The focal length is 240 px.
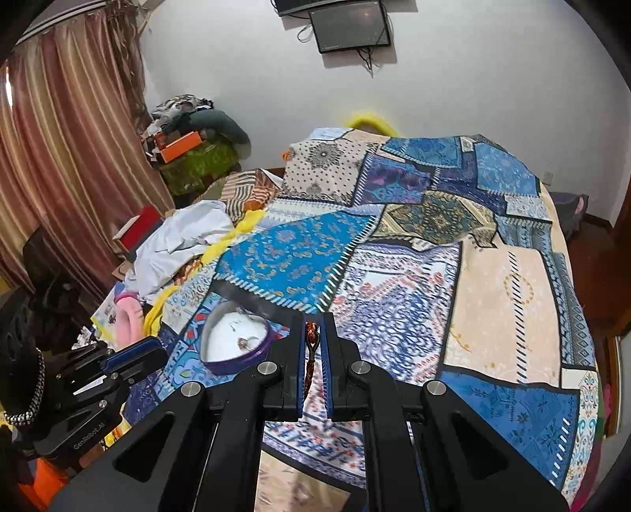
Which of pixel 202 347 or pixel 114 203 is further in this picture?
pixel 114 203

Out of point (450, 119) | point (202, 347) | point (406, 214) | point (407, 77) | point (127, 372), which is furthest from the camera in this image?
point (450, 119)

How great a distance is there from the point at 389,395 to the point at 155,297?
2.521ft

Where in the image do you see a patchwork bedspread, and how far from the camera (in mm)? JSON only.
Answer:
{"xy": [434, 256], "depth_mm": 290}

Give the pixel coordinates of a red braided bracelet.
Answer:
[312, 335]

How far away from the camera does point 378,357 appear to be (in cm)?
21.4

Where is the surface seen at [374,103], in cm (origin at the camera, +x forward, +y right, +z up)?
(115.2, 38.5, 90.0)

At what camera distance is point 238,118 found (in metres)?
1.503

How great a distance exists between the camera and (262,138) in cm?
157.7

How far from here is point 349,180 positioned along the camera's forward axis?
60.5 cm

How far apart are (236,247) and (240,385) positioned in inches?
15.02

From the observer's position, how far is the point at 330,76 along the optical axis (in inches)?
43.61

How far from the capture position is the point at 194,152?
1.353m

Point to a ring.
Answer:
(245, 343)

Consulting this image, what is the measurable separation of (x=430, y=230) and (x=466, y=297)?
0.188 meters

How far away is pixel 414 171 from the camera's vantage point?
58.6cm

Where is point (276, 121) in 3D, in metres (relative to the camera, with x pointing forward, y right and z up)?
(1.449, -0.211, 0.941)

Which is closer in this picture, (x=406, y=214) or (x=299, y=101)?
(x=406, y=214)

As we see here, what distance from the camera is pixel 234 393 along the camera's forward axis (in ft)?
0.211

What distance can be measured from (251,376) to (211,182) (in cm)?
135.5
